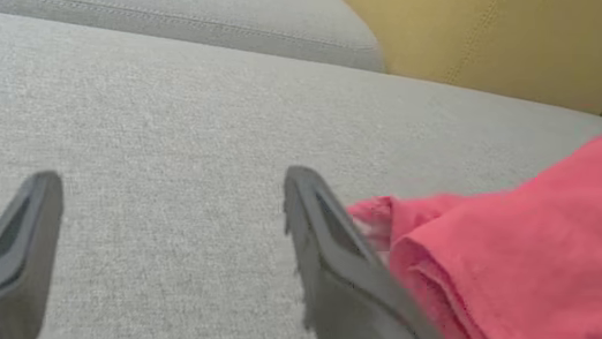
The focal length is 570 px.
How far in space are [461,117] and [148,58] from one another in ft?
0.868

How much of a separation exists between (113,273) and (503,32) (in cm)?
64.7

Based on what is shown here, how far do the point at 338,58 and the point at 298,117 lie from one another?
355 millimetres

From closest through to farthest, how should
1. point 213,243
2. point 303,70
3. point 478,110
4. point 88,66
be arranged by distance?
point 213,243 → point 88,66 → point 303,70 → point 478,110

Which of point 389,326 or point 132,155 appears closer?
point 389,326

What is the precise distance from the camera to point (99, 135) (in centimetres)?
28.6

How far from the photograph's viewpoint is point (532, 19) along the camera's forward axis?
0.739 m

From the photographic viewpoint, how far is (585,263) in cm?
26.0

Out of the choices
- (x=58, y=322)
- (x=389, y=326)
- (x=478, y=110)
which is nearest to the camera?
(x=389, y=326)

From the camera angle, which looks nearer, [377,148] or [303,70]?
[377,148]

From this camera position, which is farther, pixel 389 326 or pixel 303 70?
pixel 303 70

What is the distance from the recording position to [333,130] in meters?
0.389

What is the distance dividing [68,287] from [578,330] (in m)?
0.198

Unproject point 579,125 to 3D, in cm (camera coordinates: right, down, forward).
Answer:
(27.3, -4.6, 63.8)

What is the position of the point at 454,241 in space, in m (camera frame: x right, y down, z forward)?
(0.060, 0.029, 0.251)

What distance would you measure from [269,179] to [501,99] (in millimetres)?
375

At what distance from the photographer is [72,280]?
0.209 metres

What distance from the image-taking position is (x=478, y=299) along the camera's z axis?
0.244m

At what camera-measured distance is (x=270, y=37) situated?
2.173 ft

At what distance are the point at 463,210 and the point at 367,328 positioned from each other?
0.623 feet

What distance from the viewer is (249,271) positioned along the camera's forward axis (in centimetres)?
25.3

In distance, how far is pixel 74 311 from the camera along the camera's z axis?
20.0cm

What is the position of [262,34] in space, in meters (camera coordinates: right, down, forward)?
(-0.045, -0.157, 0.657)
